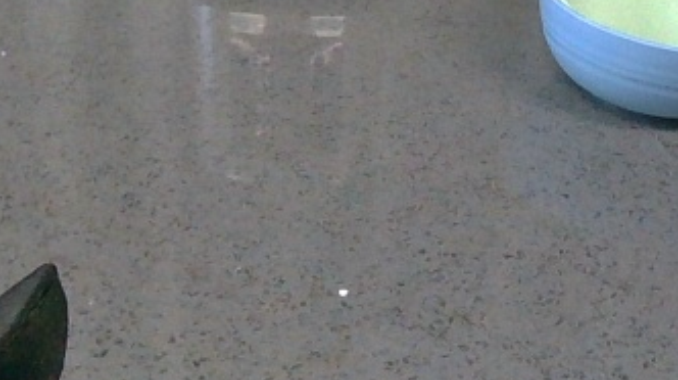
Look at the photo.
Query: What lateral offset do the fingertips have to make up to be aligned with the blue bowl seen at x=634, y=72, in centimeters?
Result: 13.7 cm to the right
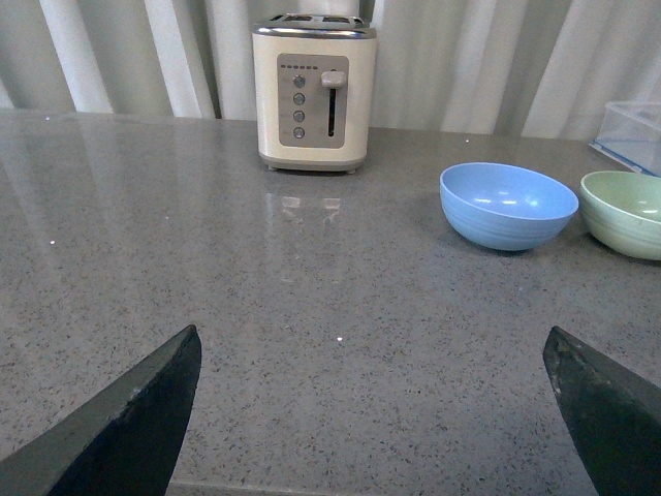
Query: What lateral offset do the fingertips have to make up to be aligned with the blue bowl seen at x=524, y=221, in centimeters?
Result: 16.1 cm to the right
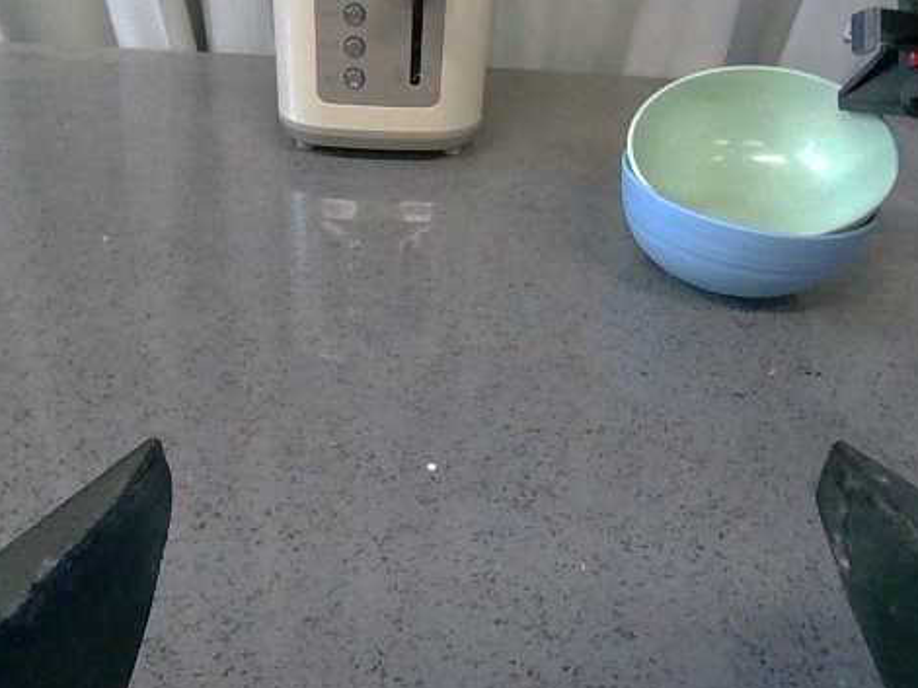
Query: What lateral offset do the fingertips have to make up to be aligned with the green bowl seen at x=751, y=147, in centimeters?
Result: 18.8 cm to the right
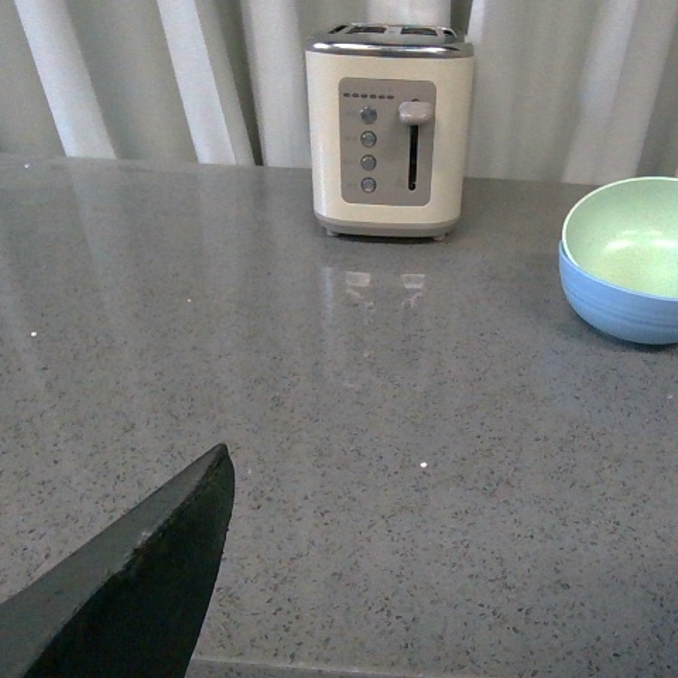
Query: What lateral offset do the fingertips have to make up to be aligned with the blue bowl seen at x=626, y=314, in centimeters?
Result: 13.7 cm to the right
